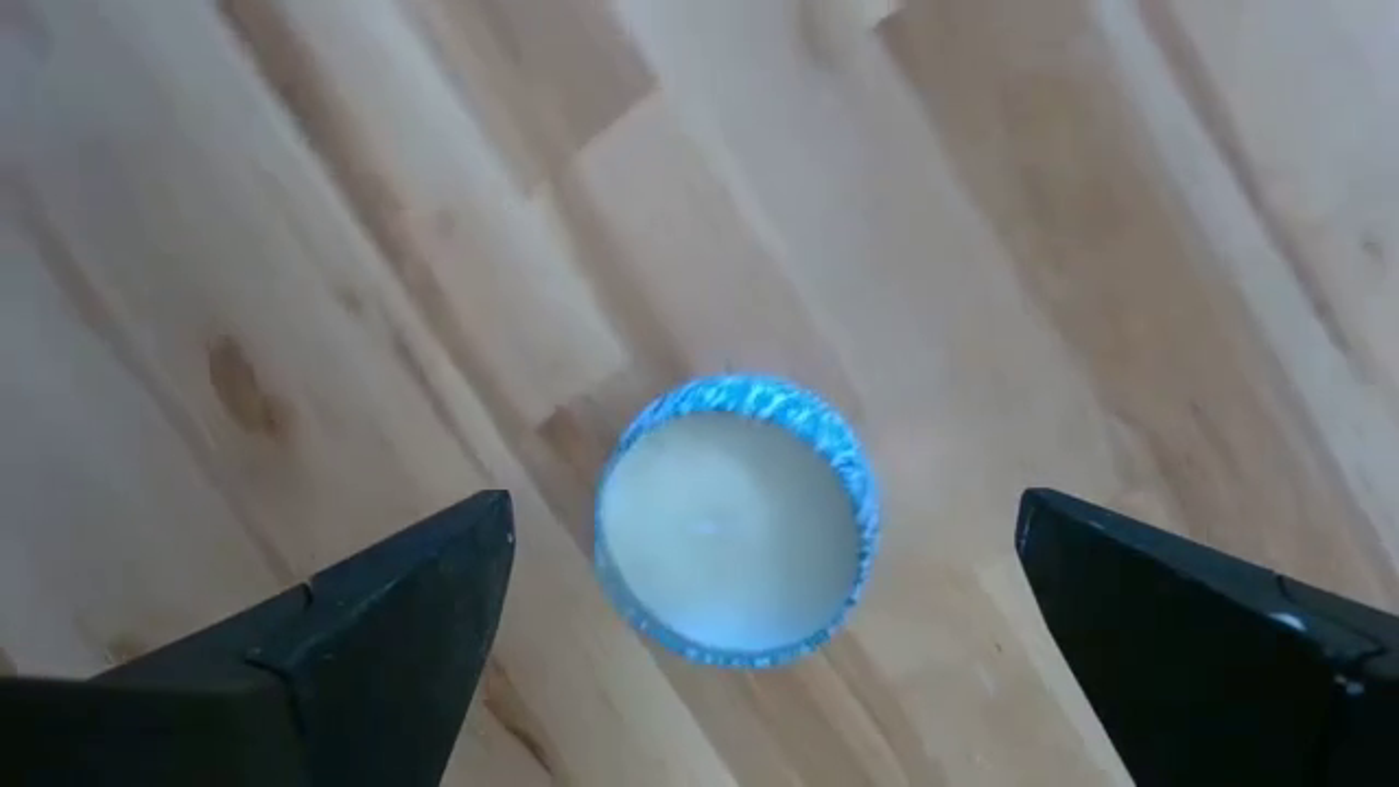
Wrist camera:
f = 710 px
The width across the white filling works out to 5.6 cm.
